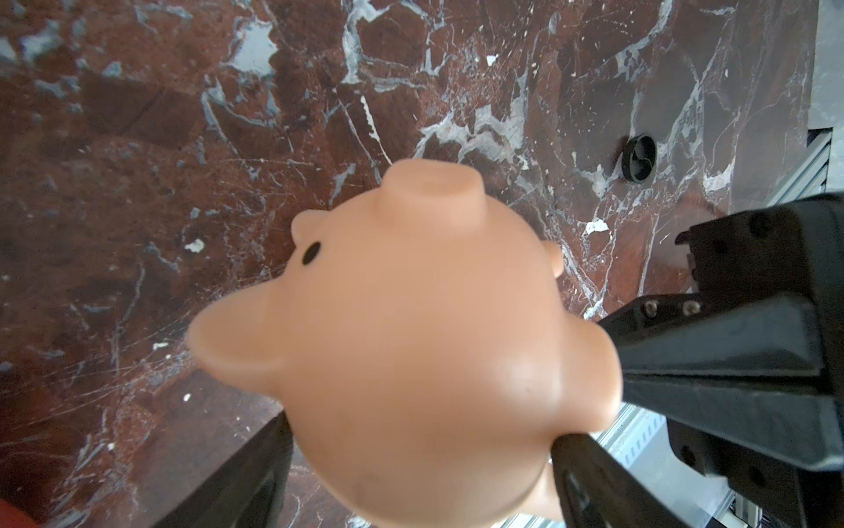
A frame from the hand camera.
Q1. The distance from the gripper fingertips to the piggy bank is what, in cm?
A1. 4.1 cm

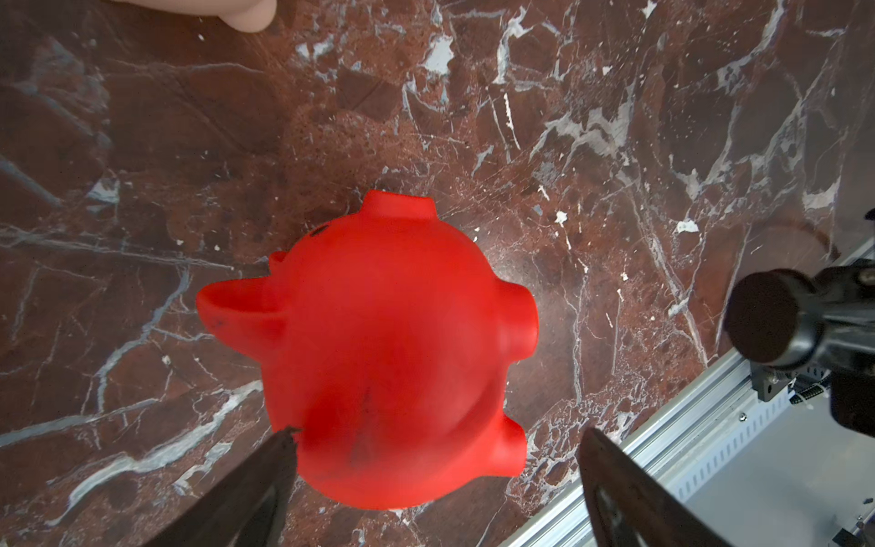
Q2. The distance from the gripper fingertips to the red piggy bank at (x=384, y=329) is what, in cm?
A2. 3.9 cm

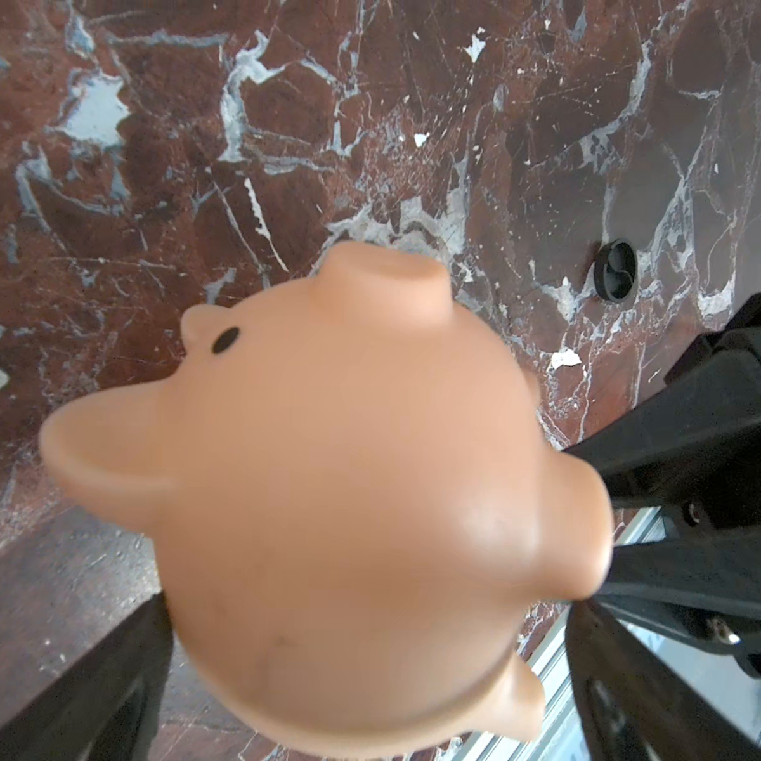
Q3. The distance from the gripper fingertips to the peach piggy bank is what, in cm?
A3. 3.9 cm

